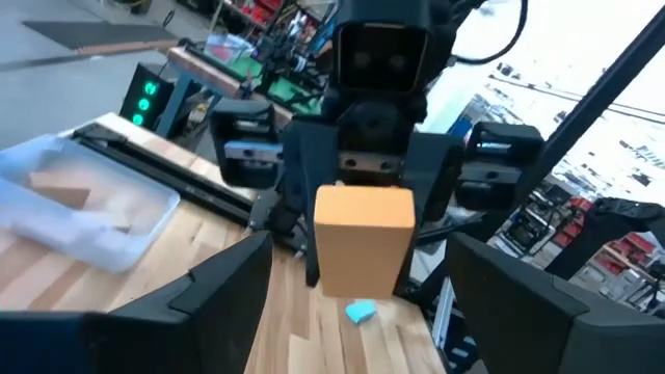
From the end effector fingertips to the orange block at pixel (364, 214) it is 0.011 m.
